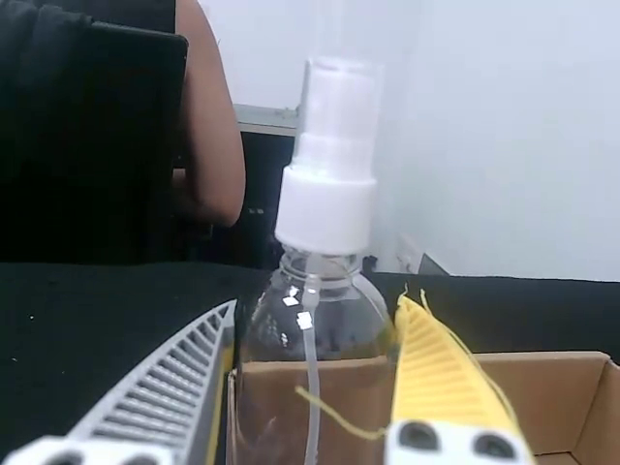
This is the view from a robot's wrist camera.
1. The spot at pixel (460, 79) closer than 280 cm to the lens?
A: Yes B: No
A
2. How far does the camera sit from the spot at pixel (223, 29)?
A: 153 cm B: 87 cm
A
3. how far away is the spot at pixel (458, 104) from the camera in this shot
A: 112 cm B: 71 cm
A
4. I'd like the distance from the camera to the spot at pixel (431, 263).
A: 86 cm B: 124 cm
B
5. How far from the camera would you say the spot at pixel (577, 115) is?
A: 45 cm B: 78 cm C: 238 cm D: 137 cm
B
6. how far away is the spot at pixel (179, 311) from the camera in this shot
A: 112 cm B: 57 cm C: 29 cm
C
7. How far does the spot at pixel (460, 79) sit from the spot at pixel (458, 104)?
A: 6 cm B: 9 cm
A
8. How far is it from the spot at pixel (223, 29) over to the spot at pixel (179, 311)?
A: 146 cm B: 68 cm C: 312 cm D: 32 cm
A
